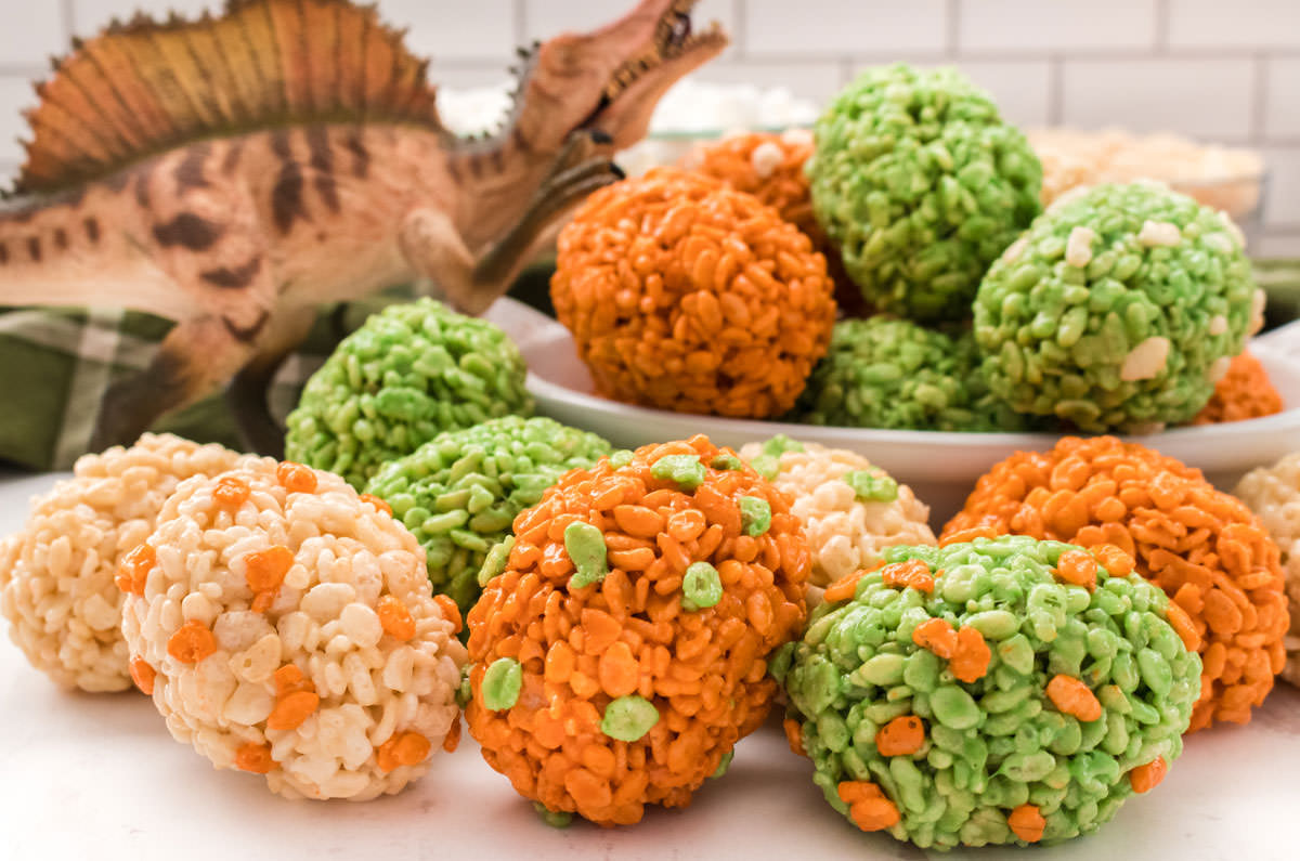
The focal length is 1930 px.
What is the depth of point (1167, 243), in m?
0.372
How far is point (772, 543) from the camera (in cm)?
31.5
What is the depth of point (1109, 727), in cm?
29.6
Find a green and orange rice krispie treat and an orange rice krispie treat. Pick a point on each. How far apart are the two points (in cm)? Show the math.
Green and orange rice krispie treat: pixel (990, 693), depth ≈ 29.4 cm
Orange rice krispie treat: pixel (633, 631), depth ≈ 29.8 cm
Difference across the image ≈ 5.5 cm
Depth difference = 29.8 - 29.4 = 0.4 cm
Total distance = √(difference across the image² + depth difference²) = √(5.5² + 0.4²) = 5.5 cm
